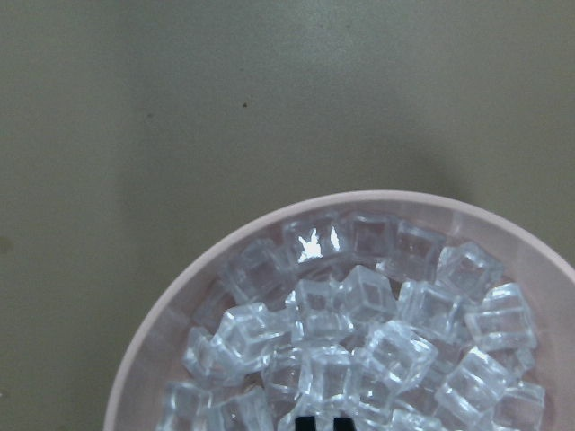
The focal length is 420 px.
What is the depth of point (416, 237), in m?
0.186
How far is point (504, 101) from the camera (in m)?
0.242
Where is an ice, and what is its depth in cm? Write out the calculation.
Location: (501, 323)
Opposite edges: (467, 326), (530, 313)
Size in the image = √((530 - 467)² + (326 - 313)²) = 64 px
True size ≈ 2.9 cm
Distance from the camera = focal length × true size / size in the image = 420 × 2.9 / 64 = 19.0 cm
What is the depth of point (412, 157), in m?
0.243
